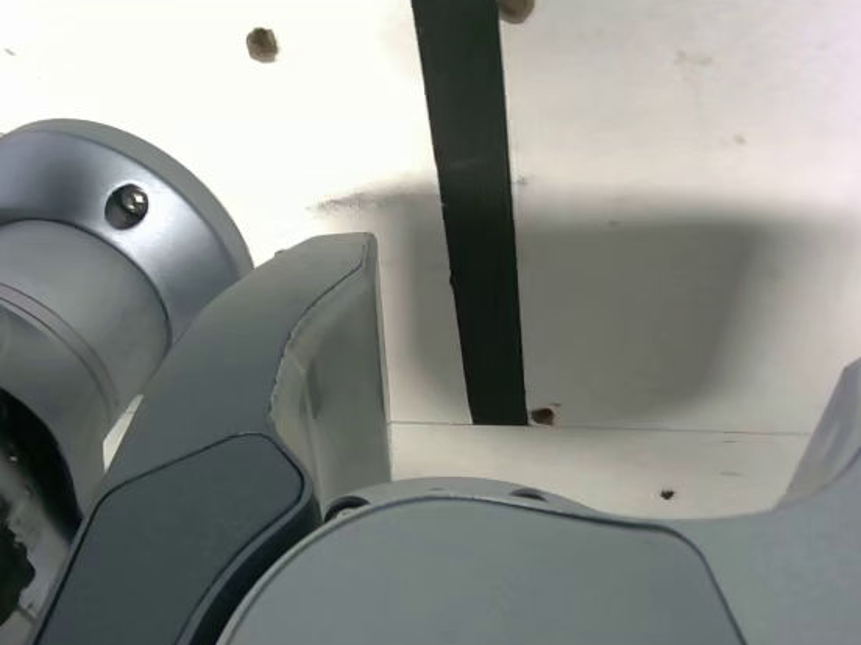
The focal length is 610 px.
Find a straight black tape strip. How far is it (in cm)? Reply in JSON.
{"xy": [456, 13], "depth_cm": 14.4}
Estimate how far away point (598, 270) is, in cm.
17.6
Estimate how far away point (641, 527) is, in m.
0.056
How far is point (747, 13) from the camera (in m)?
0.132
